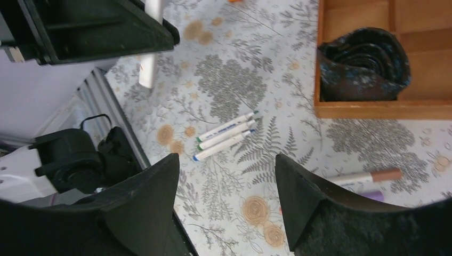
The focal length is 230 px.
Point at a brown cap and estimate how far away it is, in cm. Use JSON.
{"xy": [389, 174], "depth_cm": 26.4}
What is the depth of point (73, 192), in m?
0.50
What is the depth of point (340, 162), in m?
0.30
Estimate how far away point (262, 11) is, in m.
0.41
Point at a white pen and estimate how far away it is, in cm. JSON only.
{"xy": [223, 145], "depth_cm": 36.5}
